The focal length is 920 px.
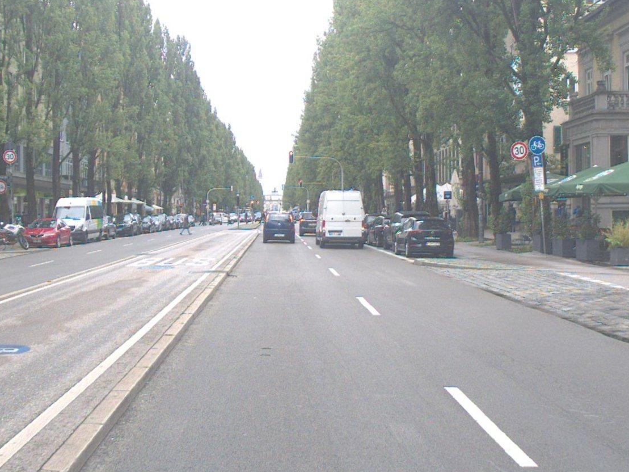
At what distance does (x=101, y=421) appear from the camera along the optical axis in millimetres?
6392

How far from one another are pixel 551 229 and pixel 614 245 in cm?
511

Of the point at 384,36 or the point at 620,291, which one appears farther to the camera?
the point at 384,36

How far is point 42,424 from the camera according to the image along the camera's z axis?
6.15m

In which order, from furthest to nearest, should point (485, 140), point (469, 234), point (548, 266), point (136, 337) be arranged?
1. point (469, 234)
2. point (485, 140)
3. point (548, 266)
4. point (136, 337)

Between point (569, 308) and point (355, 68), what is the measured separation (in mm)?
51526

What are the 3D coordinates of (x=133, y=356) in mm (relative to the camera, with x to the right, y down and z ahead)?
(-1814, 1146, 9143)

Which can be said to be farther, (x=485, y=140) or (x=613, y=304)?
(x=485, y=140)

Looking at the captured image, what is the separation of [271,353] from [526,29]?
1001 inches

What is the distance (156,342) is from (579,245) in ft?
68.5

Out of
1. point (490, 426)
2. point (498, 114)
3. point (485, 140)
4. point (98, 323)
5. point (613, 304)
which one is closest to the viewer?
point (490, 426)

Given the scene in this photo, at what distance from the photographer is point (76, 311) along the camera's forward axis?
529 inches

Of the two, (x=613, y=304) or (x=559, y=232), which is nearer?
(x=613, y=304)

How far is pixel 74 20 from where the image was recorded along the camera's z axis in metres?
61.4

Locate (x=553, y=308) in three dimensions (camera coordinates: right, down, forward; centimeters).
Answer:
(393, 114, 1517)

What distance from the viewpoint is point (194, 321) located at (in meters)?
12.6

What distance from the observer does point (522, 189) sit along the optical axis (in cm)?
3487

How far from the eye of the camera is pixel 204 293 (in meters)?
16.3

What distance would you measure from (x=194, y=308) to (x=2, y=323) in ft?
9.57

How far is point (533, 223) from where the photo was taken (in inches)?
1377

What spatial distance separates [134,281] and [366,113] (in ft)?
175

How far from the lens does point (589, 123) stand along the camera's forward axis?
1687 inches

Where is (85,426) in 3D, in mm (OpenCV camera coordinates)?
(-1531, 1212, 6122)
